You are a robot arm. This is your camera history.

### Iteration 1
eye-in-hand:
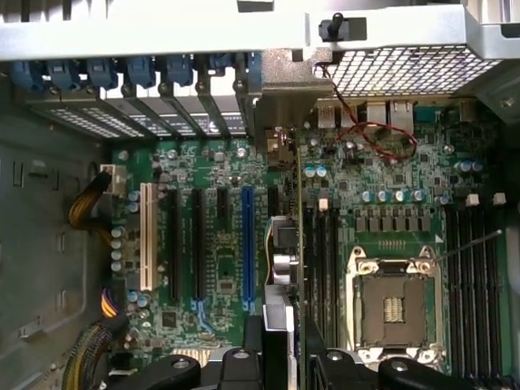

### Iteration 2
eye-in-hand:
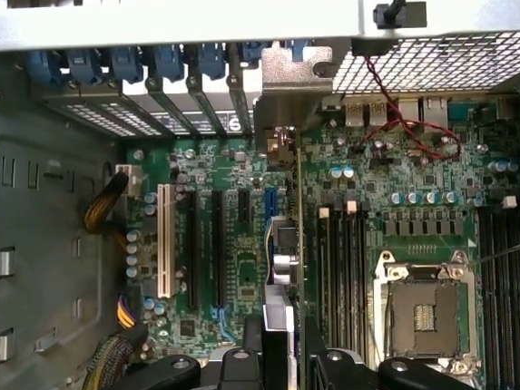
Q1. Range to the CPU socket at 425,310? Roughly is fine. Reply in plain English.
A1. The camera is 27 cm from the CPU socket at 425,310.

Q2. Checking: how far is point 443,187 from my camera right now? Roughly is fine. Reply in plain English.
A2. Looks like 28 cm.

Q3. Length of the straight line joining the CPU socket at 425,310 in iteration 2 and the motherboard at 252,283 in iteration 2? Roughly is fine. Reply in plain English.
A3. That's roughly 13 cm.

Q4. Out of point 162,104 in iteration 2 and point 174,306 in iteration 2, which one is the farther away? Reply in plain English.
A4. Point 174,306 in iteration 2, by depth.

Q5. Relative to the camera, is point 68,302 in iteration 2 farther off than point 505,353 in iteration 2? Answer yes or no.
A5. no

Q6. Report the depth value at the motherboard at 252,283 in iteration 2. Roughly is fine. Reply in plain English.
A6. About 28 cm.

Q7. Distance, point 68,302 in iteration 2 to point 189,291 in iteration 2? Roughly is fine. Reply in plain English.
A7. Estimated: 9 cm.

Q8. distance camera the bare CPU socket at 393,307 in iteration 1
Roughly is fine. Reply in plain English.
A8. Estimated at 29 cm.

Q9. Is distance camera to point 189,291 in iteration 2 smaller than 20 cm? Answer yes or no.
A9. no

